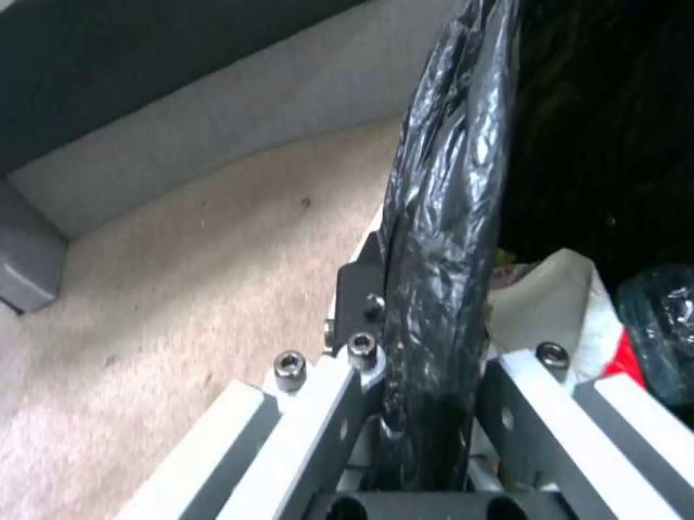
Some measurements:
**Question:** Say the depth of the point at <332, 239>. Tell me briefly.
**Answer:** Somewhere near 49.4 centimetres.

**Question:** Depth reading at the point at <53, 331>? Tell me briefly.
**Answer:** It's about 54.6 centimetres away.

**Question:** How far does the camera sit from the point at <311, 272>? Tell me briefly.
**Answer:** Somewhere near 47.3 centimetres.

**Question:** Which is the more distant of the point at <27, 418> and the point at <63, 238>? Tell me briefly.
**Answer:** The point at <63, 238> is further away.

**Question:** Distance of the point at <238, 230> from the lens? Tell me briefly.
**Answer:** About 56.3 centimetres.

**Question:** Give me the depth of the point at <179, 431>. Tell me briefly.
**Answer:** The point at <179, 431> sits about 40.4 centimetres away.

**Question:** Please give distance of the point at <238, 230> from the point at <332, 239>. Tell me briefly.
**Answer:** Best guess: 17.0 centimetres.

